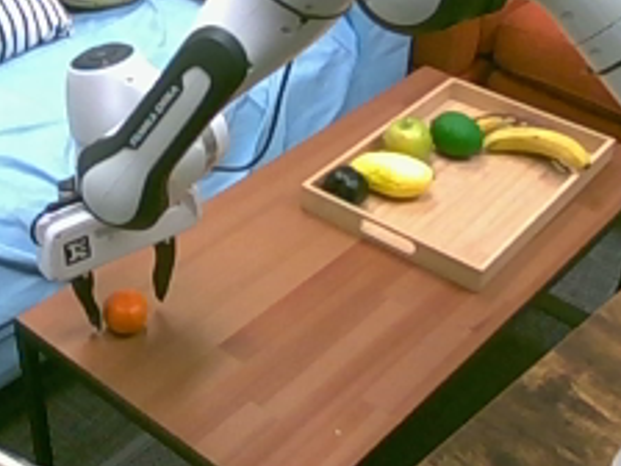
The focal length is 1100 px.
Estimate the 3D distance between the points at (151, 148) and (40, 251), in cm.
26.4
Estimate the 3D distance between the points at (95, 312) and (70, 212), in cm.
14.4
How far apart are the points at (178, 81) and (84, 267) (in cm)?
34.1
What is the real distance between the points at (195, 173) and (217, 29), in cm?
19.4
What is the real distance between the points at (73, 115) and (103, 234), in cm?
15.6
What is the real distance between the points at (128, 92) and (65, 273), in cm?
23.2
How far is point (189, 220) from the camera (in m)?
1.294
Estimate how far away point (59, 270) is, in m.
1.218
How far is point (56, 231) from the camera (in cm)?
119.2
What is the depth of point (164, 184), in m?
1.035
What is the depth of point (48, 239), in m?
1.193
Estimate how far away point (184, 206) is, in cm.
127.9
